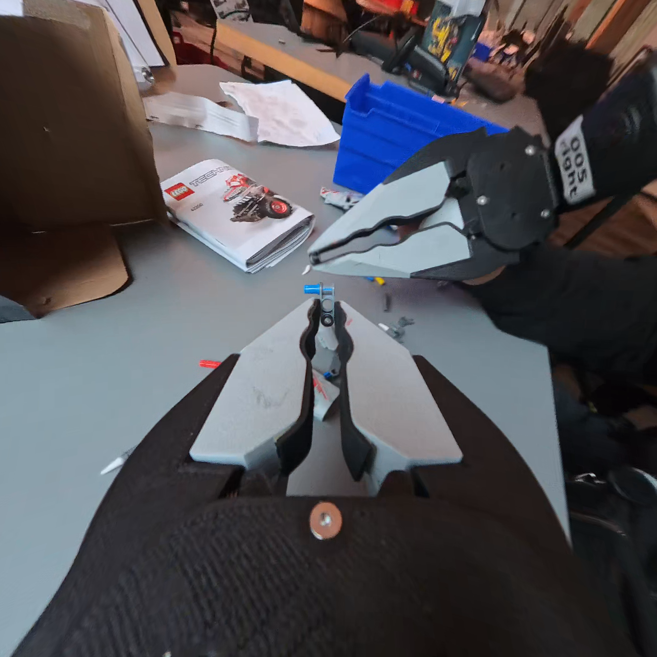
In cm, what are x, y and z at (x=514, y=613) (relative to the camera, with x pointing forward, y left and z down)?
(4.0, -2.7, 4.1)

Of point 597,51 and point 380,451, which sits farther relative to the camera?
point 597,51

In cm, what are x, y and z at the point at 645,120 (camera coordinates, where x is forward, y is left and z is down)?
(10.4, -12.0, -7.8)

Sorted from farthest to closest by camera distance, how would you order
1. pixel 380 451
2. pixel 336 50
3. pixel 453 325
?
1. pixel 336 50
2. pixel 453 325
3. pixel 380 451

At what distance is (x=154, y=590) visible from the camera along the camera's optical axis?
4.2 centimetres

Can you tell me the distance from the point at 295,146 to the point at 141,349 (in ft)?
1.36

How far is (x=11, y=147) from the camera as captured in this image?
7.03 inches

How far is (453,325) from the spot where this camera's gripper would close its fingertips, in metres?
0.18

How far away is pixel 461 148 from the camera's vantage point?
17.3 cm

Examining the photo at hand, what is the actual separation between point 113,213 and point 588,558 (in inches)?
18.57

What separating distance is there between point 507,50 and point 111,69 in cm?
413.3

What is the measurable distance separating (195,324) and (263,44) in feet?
2.17

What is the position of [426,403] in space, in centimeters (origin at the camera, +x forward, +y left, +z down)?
(7.7, -2.7, 2.1)

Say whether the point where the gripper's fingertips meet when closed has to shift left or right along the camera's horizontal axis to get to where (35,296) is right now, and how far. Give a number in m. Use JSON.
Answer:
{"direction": "left", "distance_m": 0.200}

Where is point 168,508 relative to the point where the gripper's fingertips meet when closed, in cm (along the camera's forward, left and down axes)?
(-9.7, 3.2, 5.1)

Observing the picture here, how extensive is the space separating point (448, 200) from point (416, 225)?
0.03 m

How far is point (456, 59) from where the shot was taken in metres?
0.67

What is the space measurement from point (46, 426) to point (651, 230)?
200.07 inches

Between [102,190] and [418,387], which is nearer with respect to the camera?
[418,387]

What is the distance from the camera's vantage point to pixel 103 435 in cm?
15.3

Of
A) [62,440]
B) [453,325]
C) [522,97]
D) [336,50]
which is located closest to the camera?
[62,440]

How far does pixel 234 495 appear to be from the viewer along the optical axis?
0.06m

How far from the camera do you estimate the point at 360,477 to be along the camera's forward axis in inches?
6.61

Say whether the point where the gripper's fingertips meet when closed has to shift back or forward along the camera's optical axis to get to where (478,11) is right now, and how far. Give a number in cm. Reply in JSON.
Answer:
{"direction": "forward", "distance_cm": 45.8}

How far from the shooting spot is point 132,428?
0.16m

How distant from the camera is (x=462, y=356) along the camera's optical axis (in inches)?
10.28

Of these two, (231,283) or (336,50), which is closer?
(231,283)
